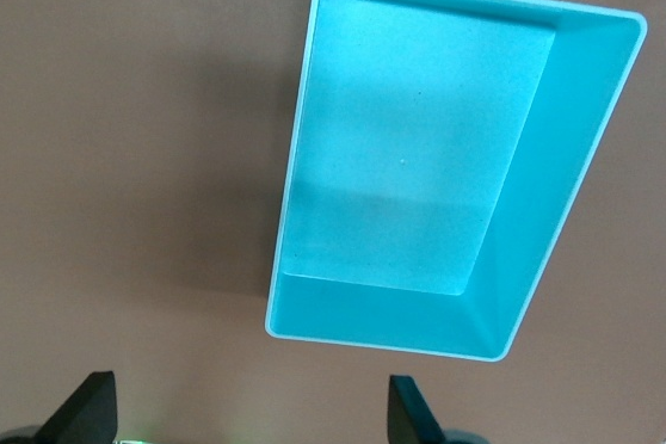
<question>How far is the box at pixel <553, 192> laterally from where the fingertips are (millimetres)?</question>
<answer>248 millimetres right.</answer>
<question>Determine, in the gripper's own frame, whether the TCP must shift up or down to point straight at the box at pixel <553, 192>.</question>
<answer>Up.</answer>
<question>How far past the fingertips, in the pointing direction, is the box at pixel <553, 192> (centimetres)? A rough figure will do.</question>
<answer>25 centimetres.</answer>
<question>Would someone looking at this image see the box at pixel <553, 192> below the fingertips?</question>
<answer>No.</answer>
